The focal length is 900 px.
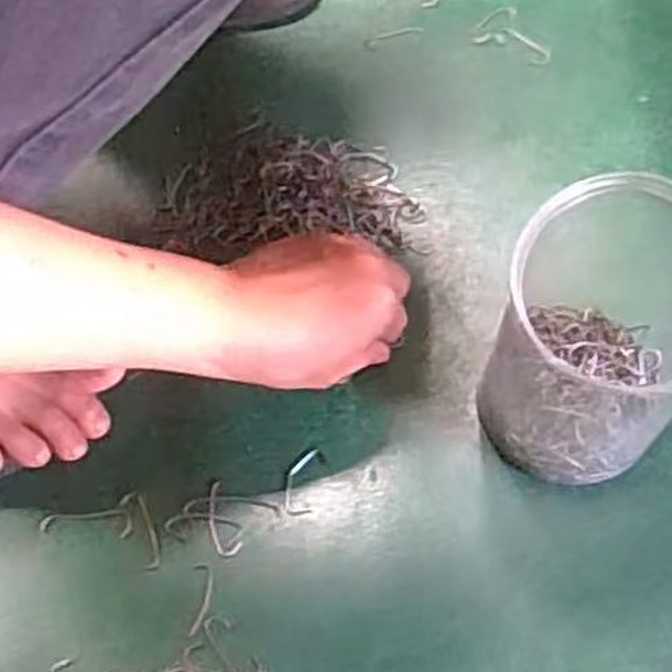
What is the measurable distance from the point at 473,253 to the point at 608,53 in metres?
0.196

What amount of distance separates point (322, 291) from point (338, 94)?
0.756 feet

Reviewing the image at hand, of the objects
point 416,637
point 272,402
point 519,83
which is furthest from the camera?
point 519,83

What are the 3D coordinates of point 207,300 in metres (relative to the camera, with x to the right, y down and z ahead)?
(-0.057, -0.016, 0.401)

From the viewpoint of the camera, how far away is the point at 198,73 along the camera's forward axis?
60.2 cm

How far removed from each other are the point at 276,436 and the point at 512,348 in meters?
0.135

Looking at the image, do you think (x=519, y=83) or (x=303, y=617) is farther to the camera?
(x=519, y=83)

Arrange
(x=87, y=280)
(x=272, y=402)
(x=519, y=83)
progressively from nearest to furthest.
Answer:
(x=87, y=280), (x=272, y=402), (x=519, y=83)

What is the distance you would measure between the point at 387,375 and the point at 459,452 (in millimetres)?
60

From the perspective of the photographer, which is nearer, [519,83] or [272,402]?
[272,402]

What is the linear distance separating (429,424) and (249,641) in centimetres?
14.9

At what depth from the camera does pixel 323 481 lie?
1.565 ft

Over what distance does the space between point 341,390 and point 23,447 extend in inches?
6.67

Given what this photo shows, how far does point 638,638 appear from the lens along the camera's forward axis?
433 mm

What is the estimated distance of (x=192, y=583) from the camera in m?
0.451

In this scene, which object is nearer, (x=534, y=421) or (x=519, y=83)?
(x=534, y=421)

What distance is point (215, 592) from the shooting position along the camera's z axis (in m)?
0.449

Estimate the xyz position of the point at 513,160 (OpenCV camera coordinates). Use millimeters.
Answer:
(114, -112, 577)

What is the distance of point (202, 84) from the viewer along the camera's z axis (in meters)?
0.597

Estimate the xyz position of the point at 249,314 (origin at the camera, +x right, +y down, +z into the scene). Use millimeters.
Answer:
(-39, -10, 408)

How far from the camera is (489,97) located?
0.600m

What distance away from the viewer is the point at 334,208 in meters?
0.534

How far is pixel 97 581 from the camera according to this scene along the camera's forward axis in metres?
0.454
